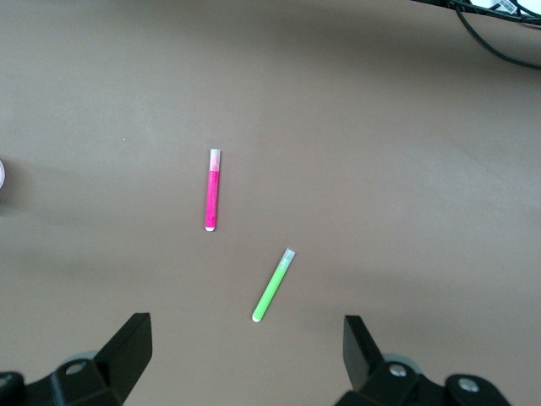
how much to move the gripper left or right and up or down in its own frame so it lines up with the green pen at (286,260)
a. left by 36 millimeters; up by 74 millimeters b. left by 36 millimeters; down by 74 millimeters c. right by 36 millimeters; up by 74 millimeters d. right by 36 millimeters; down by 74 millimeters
d. right by 36 millimeters; down by 74 millimeters
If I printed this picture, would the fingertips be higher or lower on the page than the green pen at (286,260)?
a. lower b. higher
a. lower
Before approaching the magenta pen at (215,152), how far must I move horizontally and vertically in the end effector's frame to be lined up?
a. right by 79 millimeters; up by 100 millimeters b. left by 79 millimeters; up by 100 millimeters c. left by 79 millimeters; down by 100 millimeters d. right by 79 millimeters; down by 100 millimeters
b. left by 79 millimeters; up by 100 millimeters
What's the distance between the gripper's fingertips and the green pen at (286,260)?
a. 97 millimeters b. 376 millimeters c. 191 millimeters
b. 376 millimeters
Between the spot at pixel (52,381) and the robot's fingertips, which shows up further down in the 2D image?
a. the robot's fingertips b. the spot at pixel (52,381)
b. the spot at pixel (52,381)
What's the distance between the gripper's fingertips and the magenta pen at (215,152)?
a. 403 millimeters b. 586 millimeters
a. 403 millimeters
